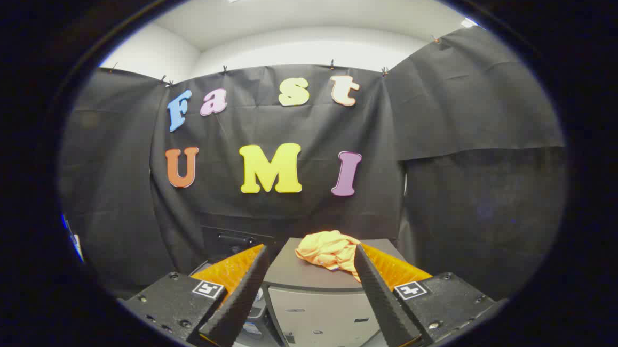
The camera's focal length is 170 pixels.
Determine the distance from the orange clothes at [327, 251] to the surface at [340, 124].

81.1 centimetres

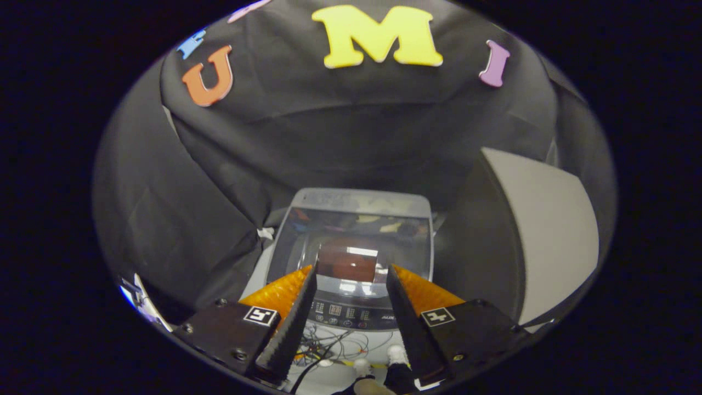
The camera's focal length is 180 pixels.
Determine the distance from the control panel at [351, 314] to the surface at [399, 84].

70.4 centimetres

